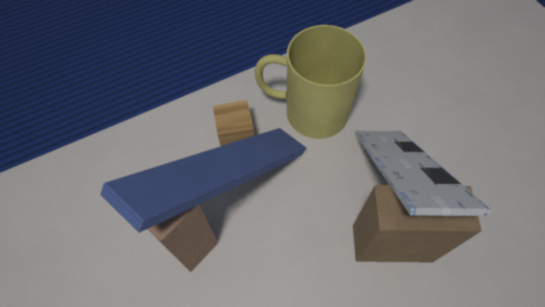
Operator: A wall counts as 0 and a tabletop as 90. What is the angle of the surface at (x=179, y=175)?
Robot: 50°
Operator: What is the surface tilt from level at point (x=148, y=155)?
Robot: 0°
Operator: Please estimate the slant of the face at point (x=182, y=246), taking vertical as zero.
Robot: 0°
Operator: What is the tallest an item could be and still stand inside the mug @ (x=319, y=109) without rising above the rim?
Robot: 105 mm
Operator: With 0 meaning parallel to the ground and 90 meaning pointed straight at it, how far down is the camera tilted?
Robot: 62°
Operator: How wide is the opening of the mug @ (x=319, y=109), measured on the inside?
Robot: 81 mm
